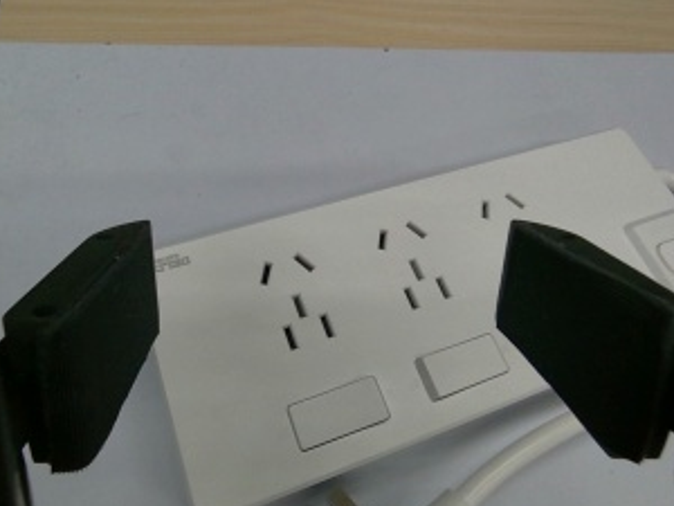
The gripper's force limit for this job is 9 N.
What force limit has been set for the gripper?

The gripper's force limit is set to 9 N.

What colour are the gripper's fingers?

Black

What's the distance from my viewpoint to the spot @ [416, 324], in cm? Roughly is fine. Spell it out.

seventeen centimetres

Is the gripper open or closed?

Open

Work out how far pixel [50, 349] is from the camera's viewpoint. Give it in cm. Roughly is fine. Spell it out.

six centimetres

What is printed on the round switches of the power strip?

The switches on the power strip are rectangular rather than round, and no print is visible on them.

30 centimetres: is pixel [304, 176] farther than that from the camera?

nope

